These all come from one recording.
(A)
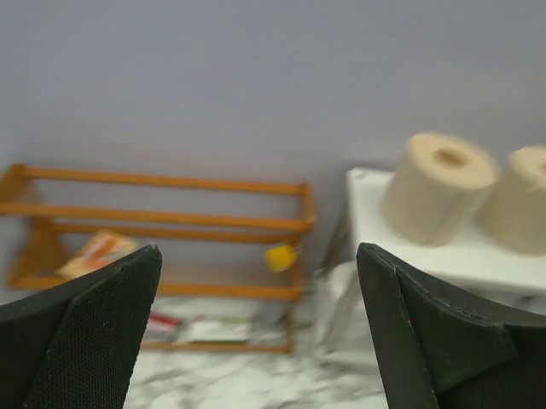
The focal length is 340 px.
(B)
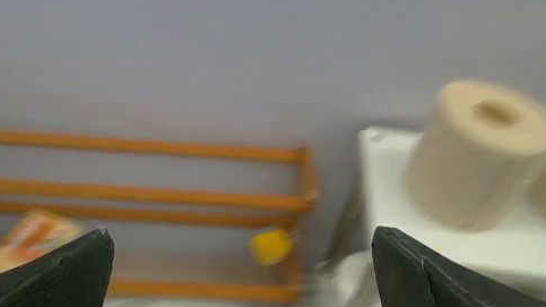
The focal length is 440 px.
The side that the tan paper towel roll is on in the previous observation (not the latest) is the right.
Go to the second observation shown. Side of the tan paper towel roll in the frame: right.
